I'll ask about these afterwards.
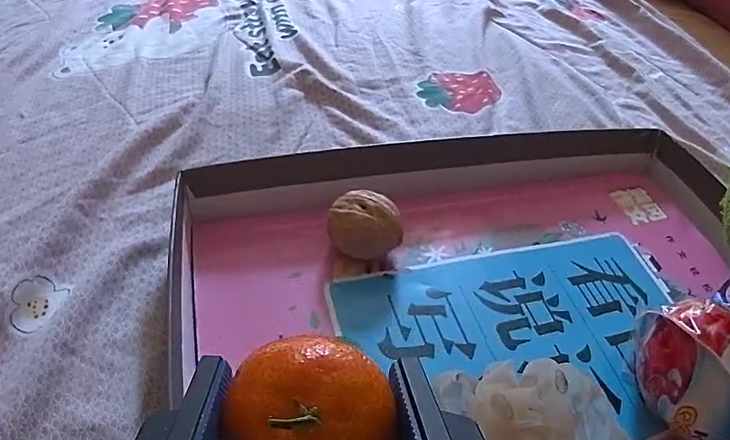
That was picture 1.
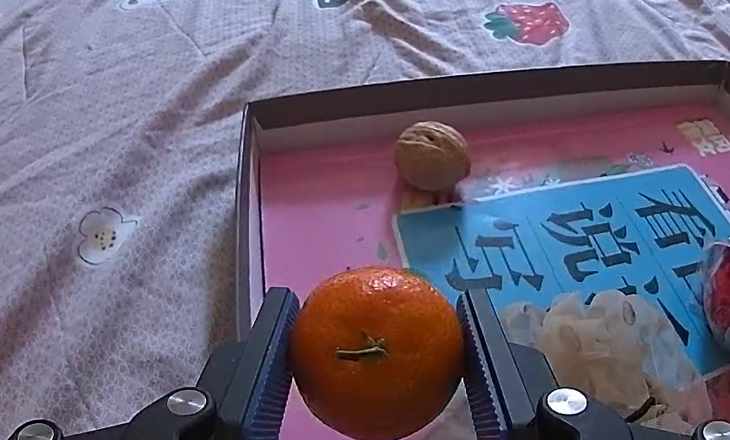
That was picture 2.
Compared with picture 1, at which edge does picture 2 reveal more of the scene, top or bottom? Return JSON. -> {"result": "bottom"}
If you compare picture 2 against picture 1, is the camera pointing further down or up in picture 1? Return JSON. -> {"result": "up"}
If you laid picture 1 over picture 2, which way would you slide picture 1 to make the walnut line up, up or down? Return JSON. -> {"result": "up"}
